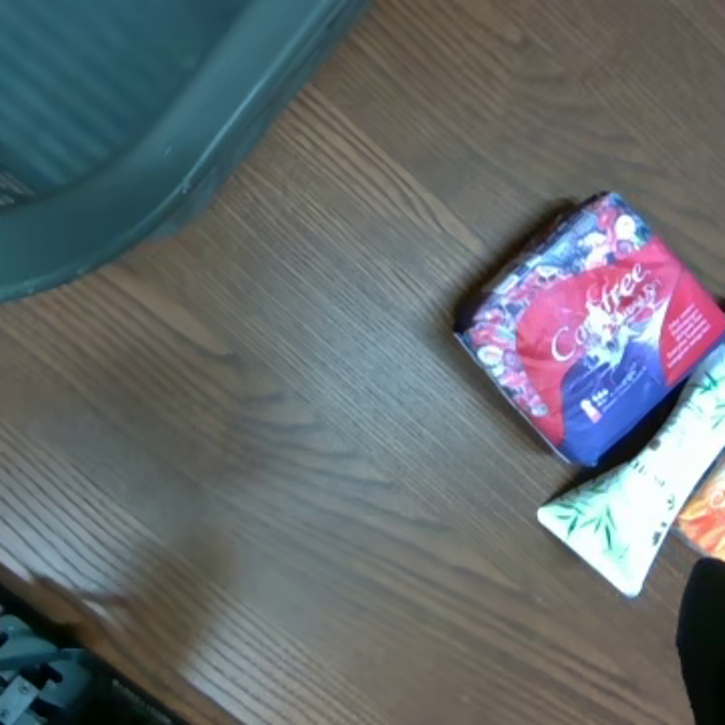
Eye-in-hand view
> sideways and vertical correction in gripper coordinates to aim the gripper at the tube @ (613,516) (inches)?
7.0 inches right / 7.5 inches down.
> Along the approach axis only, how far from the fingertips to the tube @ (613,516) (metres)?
0.251 metres.
